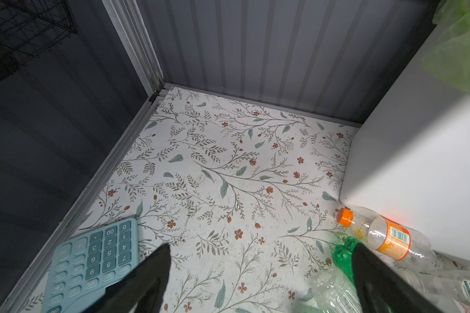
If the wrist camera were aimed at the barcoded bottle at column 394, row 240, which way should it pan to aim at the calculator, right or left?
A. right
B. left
B.
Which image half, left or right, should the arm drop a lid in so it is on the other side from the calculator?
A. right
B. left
A.
